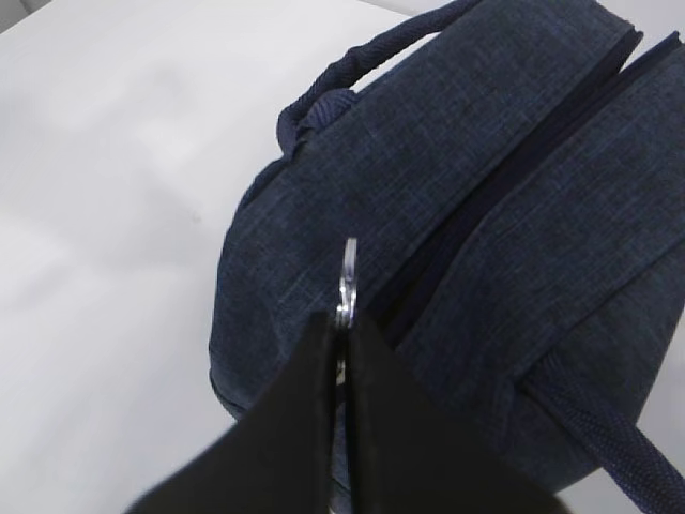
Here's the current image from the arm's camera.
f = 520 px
Along the camera's viewing axis, pixel (17,220) is 0.434m out.
Out of pixel (422,480) and pixel (262,81), closest to the camera is pixel (422,480).
Out of pixel (133,406) and pixel (221,167), closest to the camera is pixel (133,406).
From the viewpoint of this photo, pixel (238,125) is 0.483m away.
Pixel (164,190) has a depth from the camera of 0.440m.
